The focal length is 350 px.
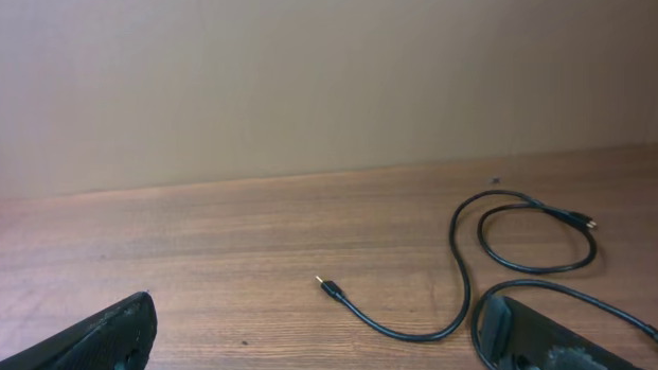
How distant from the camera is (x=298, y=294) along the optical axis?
362 mm

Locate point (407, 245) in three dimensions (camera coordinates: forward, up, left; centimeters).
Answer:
(41.6, -7.3, -9.4)

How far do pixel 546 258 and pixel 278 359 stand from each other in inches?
11.61

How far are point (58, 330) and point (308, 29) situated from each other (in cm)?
50.4

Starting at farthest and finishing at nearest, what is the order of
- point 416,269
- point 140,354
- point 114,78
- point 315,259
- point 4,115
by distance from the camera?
point 4,115 → point 114,78 → point 315,259 → point 416,269 → point 140,354

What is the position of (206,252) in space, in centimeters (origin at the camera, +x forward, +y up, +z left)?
(45.0, -8.9, 16.2)

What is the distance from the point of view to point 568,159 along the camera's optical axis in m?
0.569

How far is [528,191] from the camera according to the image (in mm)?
495

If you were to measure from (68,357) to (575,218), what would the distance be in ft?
1.617

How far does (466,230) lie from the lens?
0.429 metres

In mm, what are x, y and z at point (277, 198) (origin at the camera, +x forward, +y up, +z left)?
(565, -23, 86)

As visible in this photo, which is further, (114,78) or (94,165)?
(94,165)

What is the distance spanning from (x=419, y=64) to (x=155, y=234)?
48.5 centimetres

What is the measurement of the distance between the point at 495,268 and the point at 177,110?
1.809ft

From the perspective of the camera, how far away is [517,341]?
3.17 inches

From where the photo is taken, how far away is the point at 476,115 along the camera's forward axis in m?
0.581

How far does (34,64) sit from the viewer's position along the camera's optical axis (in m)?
0.580

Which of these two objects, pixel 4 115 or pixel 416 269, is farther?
pixel 4 115

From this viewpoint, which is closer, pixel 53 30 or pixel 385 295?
pixel 385 295

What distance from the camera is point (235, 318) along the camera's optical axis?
0.341 meters

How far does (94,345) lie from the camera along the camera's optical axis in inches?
2.68

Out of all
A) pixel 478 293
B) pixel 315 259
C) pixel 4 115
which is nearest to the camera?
pixel 478 293

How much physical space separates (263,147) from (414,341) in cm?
43.5
